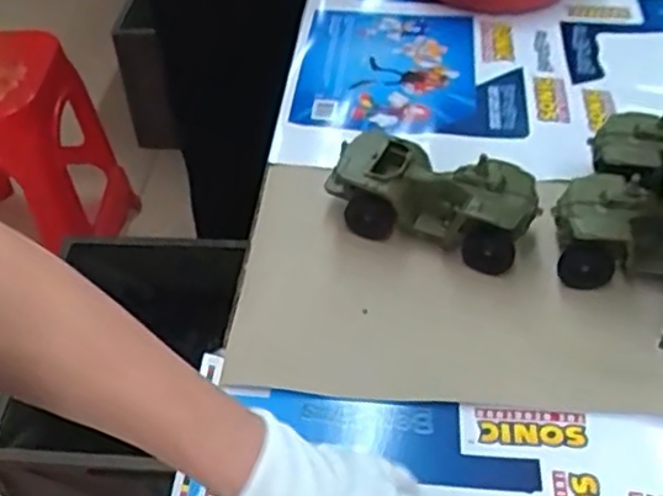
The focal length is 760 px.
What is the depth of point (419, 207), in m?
0.657
